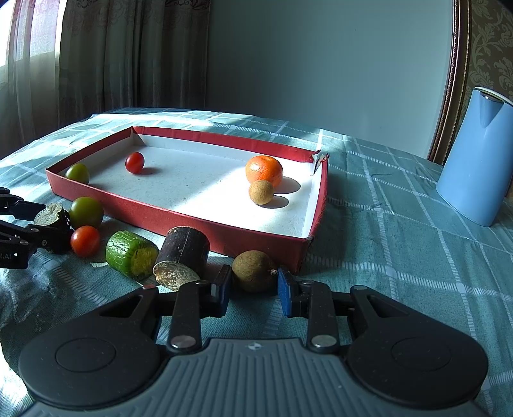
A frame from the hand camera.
Q1. In terms of depth, which comes first from the camera: the green tomato at [86, 212] or the red cherry tomato at [134, 164]?
1: the red cherry tomato 2: the green tomato
A1. 2

Q2. What distance separates the small brown fruit at [260, 190] from the camera?
1: 521 mm 2: 241 mm
A2. 2

Q3. Width of the small brown fruit at [260, 190] please.
A3. 26 mm

